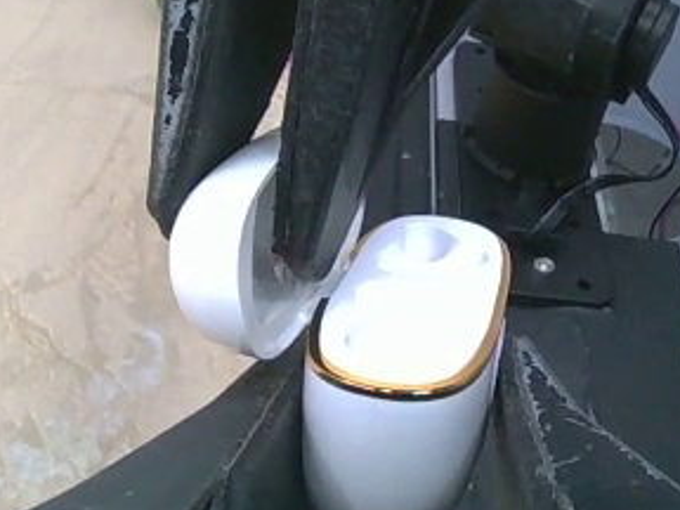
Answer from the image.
- Please give distance of point [499, 303] from the charging case at [400, 395]. (in centimeters) Roughly is fine. Return JSON.
- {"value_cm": 2}
- Which has more distance from the camera: point [55, 433] or the charging case at [400, 395]? Return JSON.
- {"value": "point [55, 433]"}
- Looking at this photo, what's the depth of point [263, 38] (centimeters)? Roughly is fine. Return JSON.
- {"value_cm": 11}
- How far is point [407, 317] from where the picture was taken (centimeters)? Roughly is fine. Return JSON.
- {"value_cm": 12}
- How far is point [164, 452] to point [600, 324] (centimeters)? Roughly is fine. Return JSON.
- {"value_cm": 34}
- If I'm looking through this camera, how far away is point [534, 86] (centimeters)? Roughly is fine. Return JSON.
- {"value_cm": 41}
- Judging from the image, how far is point [534, 86] from point [55, 433] (centimeters)? Roughly is fine. Return JSON.
- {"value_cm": 25}
